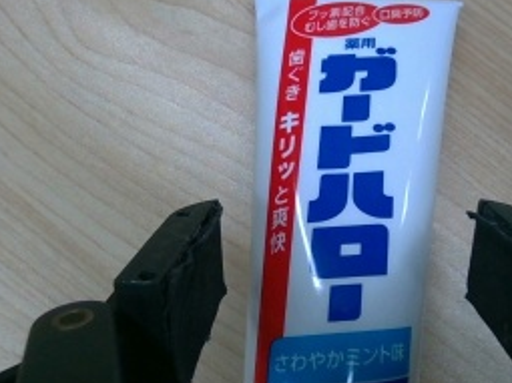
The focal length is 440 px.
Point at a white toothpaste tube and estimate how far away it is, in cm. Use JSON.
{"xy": [342, 223], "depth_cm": 9.9}
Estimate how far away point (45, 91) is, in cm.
13.4
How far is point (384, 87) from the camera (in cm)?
11.1
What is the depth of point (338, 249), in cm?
9.7
